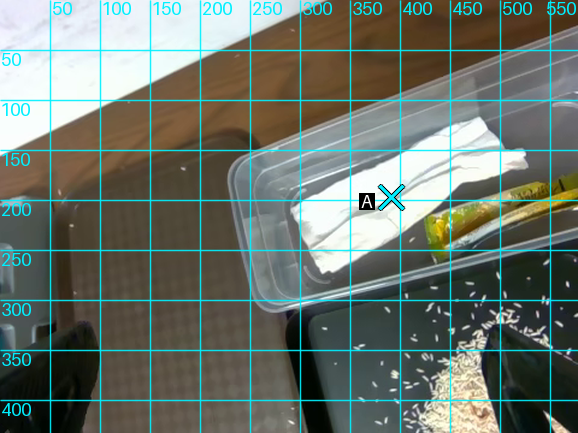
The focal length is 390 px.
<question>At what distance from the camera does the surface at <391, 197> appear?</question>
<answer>36.8 centimeters.</answer>
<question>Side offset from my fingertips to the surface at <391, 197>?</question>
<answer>Right: 9.8 centimeters.</answer>
